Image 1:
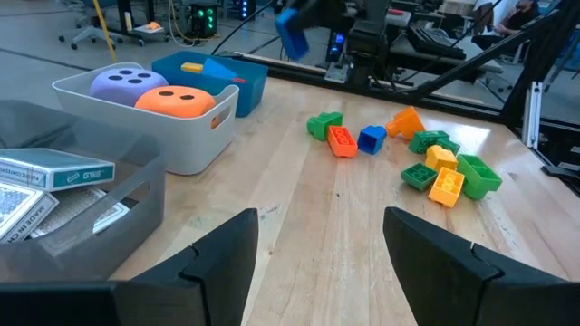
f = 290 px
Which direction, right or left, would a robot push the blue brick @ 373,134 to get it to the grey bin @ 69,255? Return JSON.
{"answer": "left"}
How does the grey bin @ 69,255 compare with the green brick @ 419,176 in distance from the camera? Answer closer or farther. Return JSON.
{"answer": "closer"}
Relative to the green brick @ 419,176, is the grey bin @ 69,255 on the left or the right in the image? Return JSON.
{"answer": "left"}
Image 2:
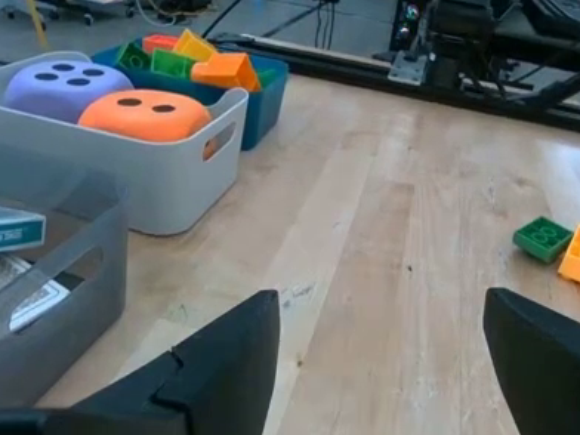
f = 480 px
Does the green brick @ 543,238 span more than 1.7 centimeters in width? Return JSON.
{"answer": true}
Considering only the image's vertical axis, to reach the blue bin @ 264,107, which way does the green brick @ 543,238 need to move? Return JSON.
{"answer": "up"}
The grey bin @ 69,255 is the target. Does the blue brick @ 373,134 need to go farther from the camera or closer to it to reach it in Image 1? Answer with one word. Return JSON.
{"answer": "closer"}
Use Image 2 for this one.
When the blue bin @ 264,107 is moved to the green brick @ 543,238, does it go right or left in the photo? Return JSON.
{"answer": "right"}
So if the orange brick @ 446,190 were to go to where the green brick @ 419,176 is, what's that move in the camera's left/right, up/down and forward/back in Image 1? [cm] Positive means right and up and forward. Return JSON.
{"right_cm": -2.3, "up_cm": 1.8, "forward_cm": 2.7}
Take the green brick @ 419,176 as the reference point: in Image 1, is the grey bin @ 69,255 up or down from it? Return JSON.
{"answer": "down"}
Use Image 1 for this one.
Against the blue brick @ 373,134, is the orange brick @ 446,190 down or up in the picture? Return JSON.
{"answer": "down"}
